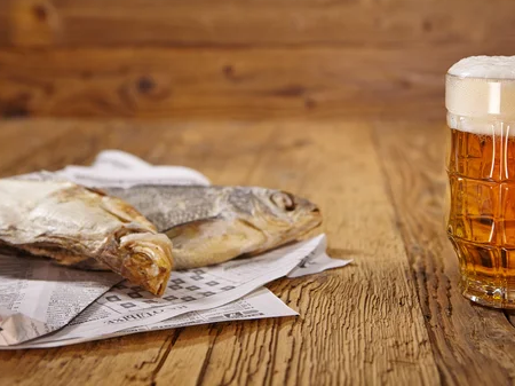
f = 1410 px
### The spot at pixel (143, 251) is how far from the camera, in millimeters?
~885 millimeters.

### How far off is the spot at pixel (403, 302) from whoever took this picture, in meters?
~0.891 meters.

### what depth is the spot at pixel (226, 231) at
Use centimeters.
~98.2 centimeters.

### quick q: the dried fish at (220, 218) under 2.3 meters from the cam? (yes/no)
Yes.

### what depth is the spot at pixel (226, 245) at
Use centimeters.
~97.1 centimeters.

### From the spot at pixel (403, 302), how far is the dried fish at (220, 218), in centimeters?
~16.7 centimeters.

